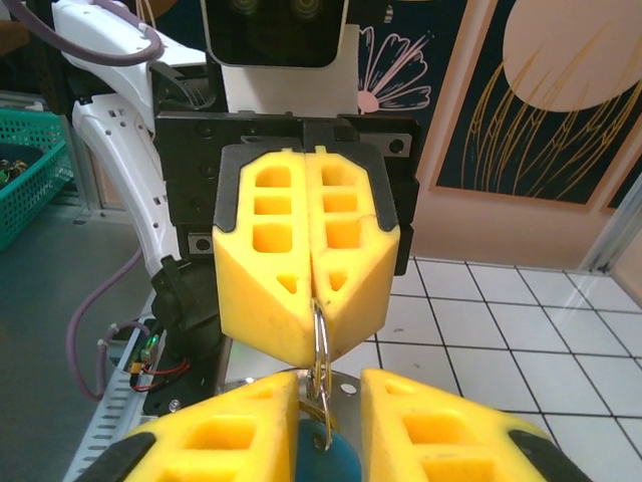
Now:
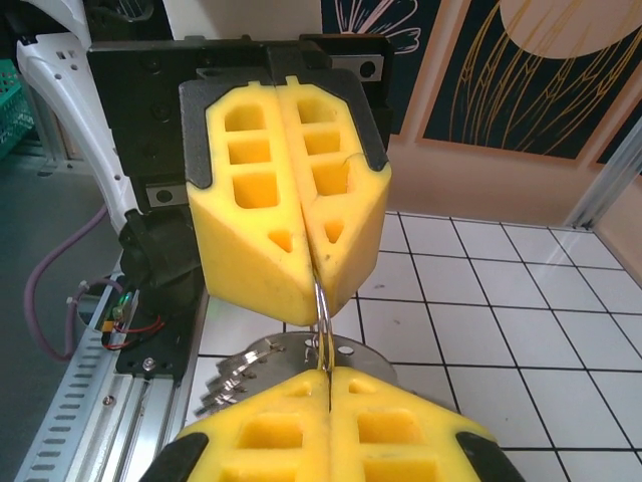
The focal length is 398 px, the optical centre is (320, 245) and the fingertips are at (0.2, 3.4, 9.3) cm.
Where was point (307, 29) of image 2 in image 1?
[344, 110]
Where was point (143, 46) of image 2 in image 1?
[202, 116]
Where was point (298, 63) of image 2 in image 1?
[328, 136]
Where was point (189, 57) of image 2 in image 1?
[237, 126]
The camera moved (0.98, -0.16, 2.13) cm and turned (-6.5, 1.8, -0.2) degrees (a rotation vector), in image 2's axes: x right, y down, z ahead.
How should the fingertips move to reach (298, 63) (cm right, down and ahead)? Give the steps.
Same point in image 1: (328, 136)
Lens distortion: small
Without the rotation = (328, 136) rotated by (6.5, -1.8, 0.2) degrees = (316, 86)
Disparity in y = 86 - 63 = 23 px
Pixels from centre = 86 - 245 = -159 px
Depth = (focal length * move down - pixels from centre * move ahead) / disparity = (398 * (-0.16) - (-159) * 2.13) / 23 = (-63.68 - (-338.67)) / 23 = 274.99 / 23 = 12.0 cm
Right of the camera = (x - centre x) * depth / focal length = (298 - 320) * 12.0 / 398 = -0.7 cm
Down from the camera = (y - centre y) * depth / focal length = (63 - 245) * 12.0 / 398 = -5.5 cm
From the fingertips = (right, down, depth) - fingertips = (-0.7, -5.5, 12.0) - (0.2, 3.4, 9.3) = (-0.9, -8.9, 2.7) cm
Is that point where the fingertips would close? no
